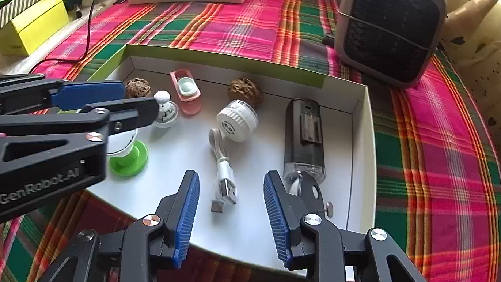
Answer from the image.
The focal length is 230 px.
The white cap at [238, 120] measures 2.9 centimeters across.
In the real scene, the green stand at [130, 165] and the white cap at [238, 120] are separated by 8.6 centimeters, point to point.
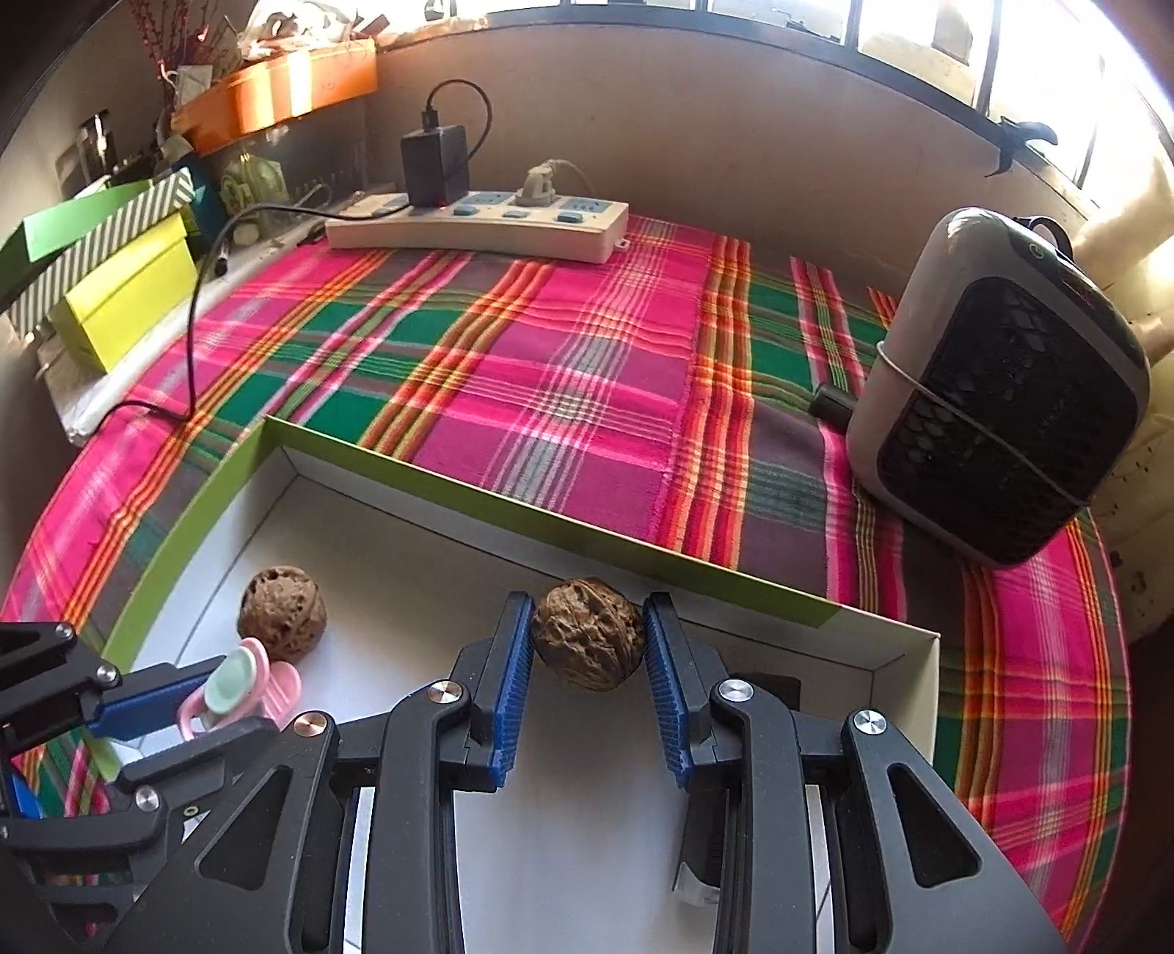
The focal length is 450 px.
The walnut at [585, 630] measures 2.9 centimeters across.
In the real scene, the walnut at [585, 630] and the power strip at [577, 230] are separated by 25.8 centimeters, point to point.
